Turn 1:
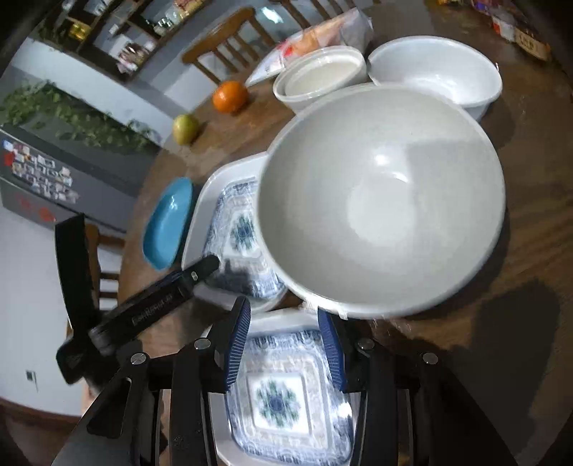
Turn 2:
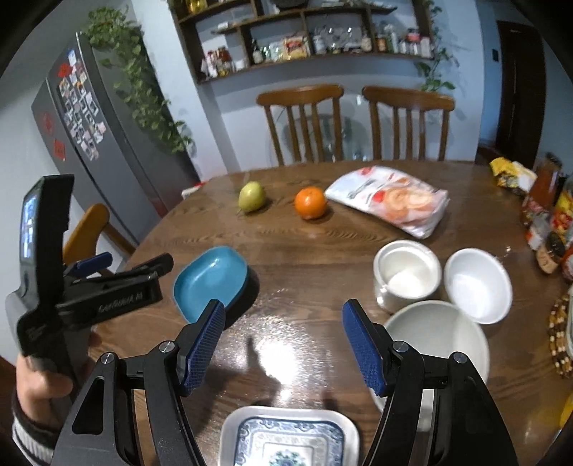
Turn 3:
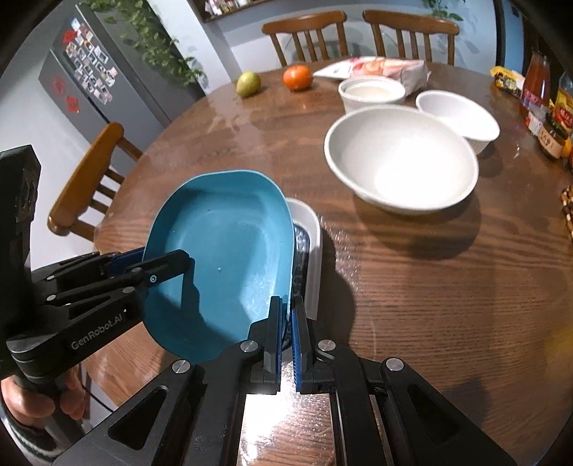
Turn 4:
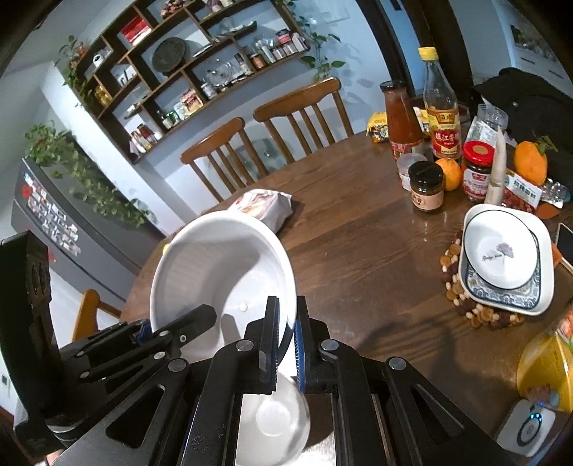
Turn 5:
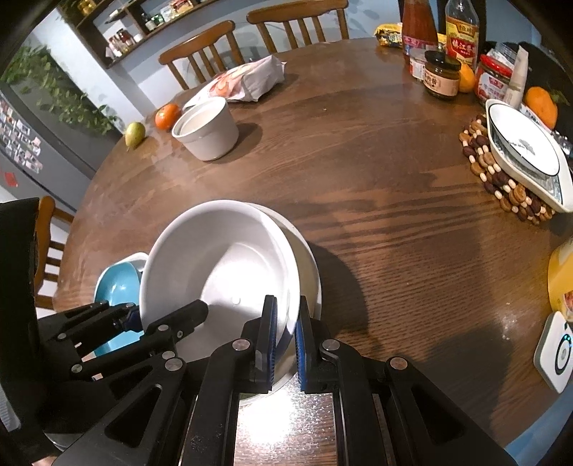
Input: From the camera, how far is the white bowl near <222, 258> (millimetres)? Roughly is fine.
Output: ~166 mm.
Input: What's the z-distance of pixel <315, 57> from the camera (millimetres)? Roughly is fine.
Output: ~360 mm.
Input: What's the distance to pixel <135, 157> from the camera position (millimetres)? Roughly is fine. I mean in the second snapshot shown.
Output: ~899 mm.
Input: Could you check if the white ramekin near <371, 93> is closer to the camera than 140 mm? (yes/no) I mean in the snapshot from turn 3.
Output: No.
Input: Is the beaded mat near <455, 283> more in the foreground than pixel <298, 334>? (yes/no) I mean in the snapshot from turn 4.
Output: No.
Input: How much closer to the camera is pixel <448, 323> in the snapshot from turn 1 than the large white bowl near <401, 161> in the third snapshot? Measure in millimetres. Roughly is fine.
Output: 103 mm.
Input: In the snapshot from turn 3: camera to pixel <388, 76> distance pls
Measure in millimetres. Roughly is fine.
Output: ~250 mm.
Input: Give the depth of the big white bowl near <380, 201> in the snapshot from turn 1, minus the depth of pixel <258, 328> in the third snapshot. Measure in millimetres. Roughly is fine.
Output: 45 mm.
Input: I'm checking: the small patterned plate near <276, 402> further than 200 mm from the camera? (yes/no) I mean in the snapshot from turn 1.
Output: No.
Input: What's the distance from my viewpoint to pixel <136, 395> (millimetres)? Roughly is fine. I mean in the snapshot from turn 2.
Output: ~229 mm.
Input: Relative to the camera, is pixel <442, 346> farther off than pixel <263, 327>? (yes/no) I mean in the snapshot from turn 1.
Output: No.
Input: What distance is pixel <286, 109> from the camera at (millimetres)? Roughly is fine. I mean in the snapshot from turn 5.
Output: ~287 mm.
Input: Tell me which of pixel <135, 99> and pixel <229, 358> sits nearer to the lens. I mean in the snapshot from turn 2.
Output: Pixel <229, 358>.
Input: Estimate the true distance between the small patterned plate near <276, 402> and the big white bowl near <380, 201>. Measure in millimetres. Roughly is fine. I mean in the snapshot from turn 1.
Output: ~160 mm.
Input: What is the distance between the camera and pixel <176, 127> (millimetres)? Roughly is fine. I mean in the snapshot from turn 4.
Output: ~1031 mm.
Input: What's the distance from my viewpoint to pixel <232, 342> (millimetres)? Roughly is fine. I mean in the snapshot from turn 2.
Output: ~279 mm.
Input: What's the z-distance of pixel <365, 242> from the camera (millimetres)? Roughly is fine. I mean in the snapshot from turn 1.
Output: ~132 mm.
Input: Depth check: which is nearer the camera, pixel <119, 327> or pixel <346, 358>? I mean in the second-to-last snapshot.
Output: Pixel <346, 358>.
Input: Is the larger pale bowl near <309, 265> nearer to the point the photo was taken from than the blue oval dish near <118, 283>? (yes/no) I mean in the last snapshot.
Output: Yes.
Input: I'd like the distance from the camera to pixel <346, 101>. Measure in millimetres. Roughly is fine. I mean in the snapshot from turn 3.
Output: ~214 mm.
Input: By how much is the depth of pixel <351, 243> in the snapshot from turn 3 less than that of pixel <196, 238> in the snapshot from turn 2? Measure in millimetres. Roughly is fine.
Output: 258 mm.
